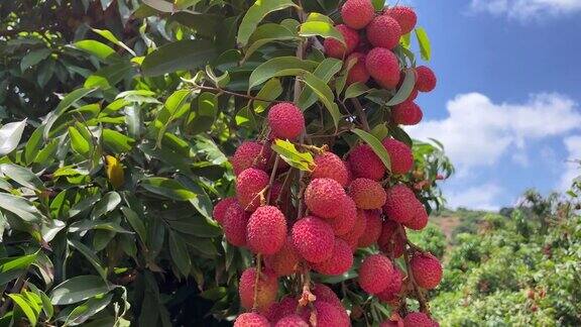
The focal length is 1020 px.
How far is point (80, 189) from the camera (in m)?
1.133
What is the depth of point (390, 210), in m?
0.818
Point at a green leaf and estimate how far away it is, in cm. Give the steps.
Location: (179, 57)
Edge pixels: (141, 67), (214, 47)
Apparent span = √((214 − 141)² + (67 − 47)²) = 76 px
Actual span ≈ 7.5 cm
Depth = focal length × actual span ÷ apparent span = 1020 × 7.5 ÷ 76 = 100.7 cm
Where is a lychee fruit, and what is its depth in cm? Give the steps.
Location: (266, 230)
Edge pixels: (261, 253), (271, 206)
Apparent span = √((271 − 261)² + (253 − 206)²) = 48 px
Actual span ≈ 3.5 cm
Depth = focal length × actual span ÷ apparent span = 1020 × 3.5 ÷ 48 = 74.4 cm
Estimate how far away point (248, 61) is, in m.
0.989
